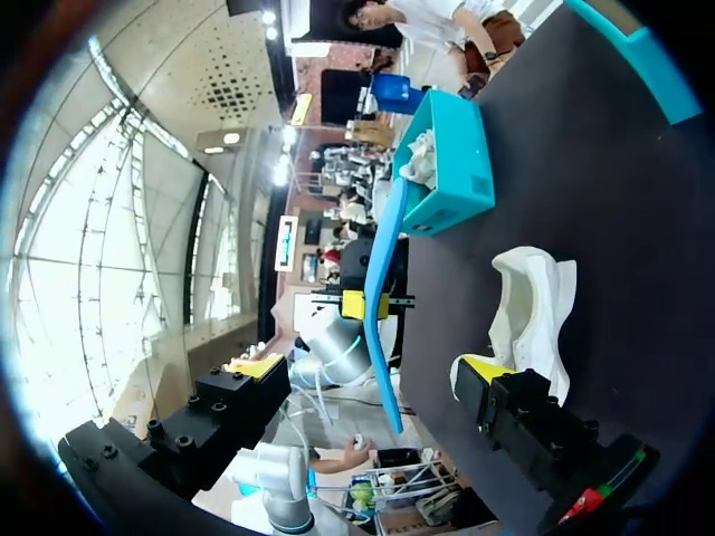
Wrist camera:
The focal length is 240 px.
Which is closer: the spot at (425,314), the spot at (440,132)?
the spot at (440,132)
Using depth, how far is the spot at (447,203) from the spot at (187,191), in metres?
6.89 m
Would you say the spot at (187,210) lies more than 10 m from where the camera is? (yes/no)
no
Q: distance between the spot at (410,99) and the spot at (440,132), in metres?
2.77 m
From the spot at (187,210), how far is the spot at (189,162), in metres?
1.36 m
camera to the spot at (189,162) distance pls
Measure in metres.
4.38 m
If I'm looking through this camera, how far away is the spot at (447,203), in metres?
0.46 m
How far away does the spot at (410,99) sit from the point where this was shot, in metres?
2.38 m
